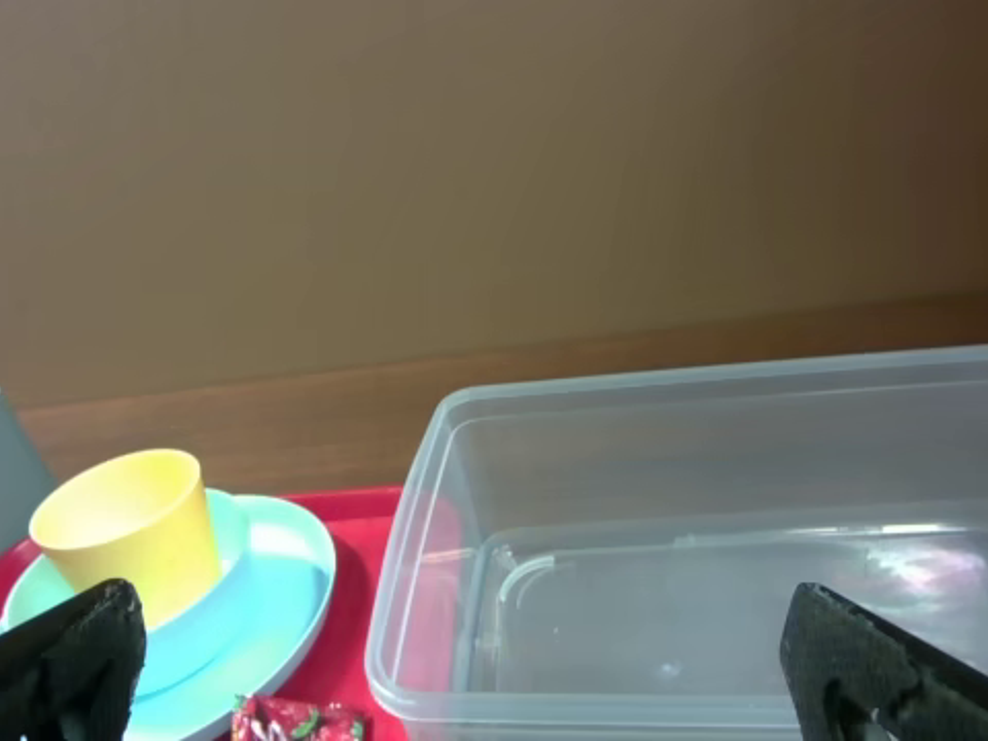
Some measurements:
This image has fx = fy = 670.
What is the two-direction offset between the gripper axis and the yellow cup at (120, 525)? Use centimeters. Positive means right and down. [-16.4, 12.8]
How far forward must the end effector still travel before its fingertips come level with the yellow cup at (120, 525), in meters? 0.183
